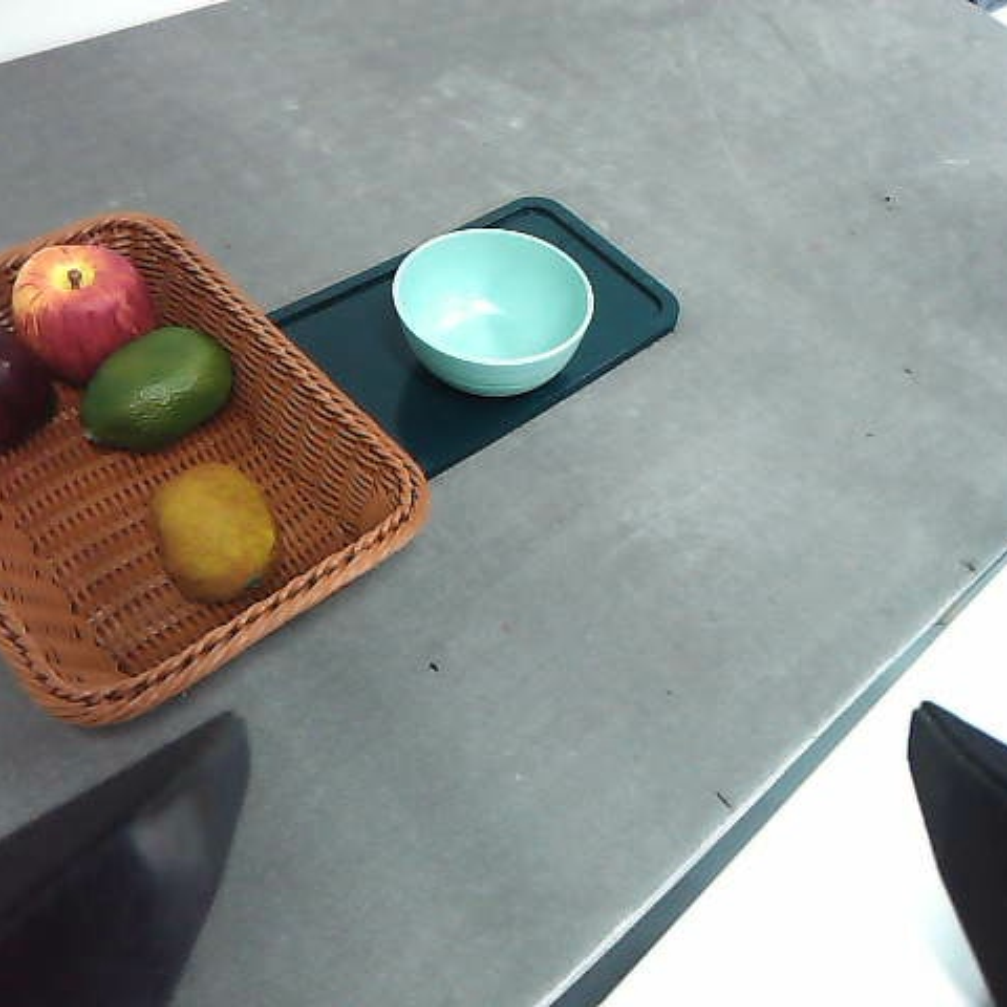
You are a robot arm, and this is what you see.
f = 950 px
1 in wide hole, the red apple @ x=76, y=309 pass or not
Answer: No
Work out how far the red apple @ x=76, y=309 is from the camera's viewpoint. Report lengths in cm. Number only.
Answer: 50.3
